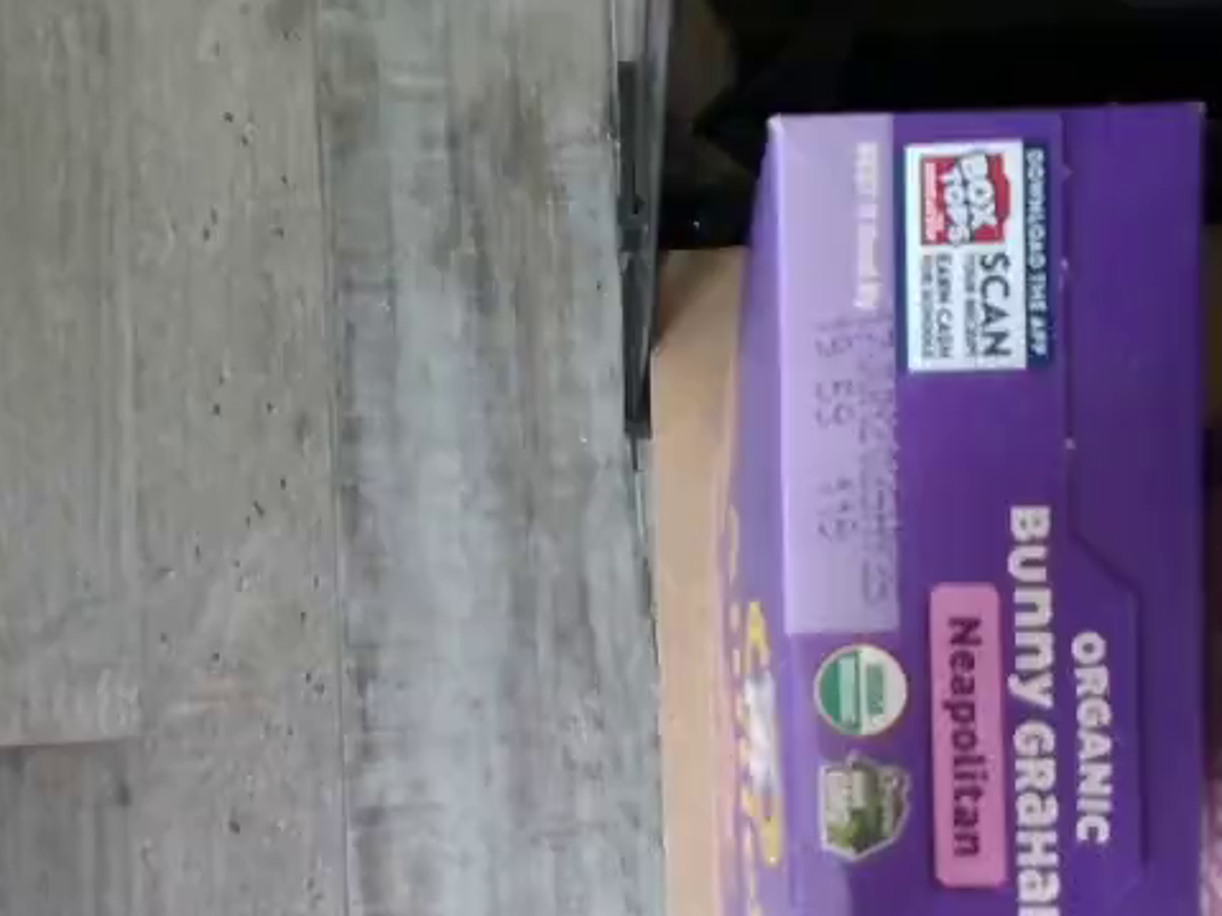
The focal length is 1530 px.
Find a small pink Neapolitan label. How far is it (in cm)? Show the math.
Pixel: (965, 611)
Edges: (965, 585), (971, 886)
Size in the image = √((971 - 965)² + (886 - 585)²) = 301 px
Real size ≈ 3.2 cm
Distance from the camera = focal length · real size / size in the image = 1530 · 3.2 / 301 = 16.3 cm
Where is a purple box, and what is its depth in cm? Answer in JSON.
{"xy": [960, 521], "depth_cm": 16.4}
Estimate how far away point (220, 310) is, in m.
0.446
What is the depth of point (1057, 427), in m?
0.164
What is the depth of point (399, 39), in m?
0.453
